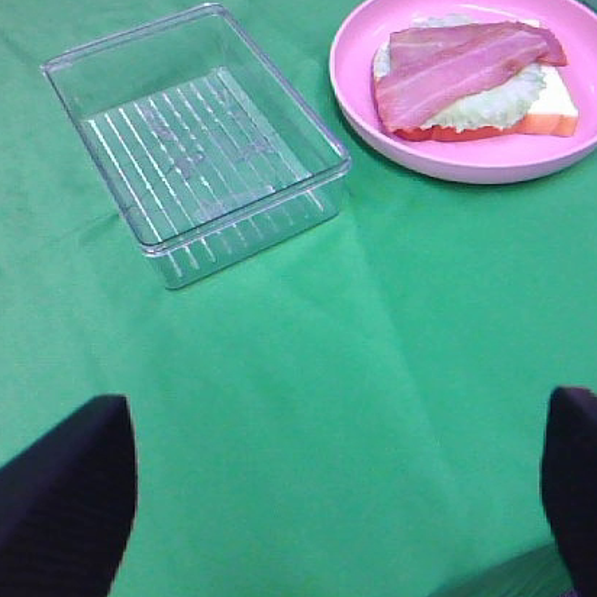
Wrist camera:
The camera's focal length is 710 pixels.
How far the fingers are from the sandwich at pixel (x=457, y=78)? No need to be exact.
16 inches.
